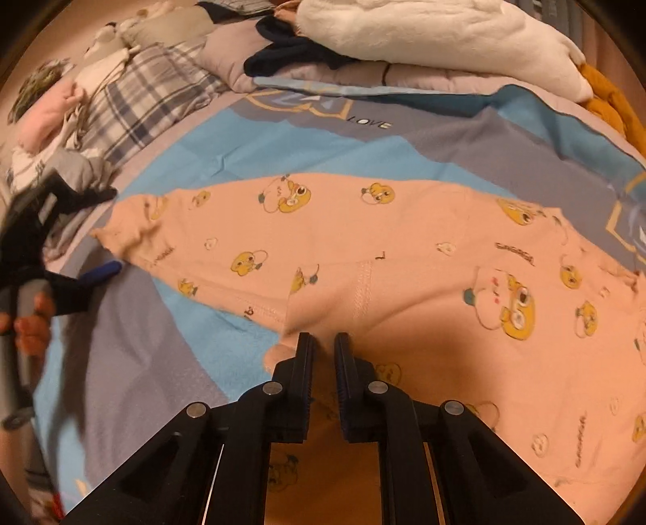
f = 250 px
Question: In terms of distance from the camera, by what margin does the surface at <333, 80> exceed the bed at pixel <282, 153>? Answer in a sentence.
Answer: The surface at <333, 80> is 10.7 centimeters farther back.

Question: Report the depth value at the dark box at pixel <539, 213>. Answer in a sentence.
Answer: I can't see the dark box here.

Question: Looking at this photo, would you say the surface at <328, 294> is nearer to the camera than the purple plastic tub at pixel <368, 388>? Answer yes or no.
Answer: I can't see the purple plastic tub here.

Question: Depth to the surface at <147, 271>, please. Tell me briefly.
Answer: 18.8 centimeters or so.

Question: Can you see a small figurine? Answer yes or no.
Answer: No

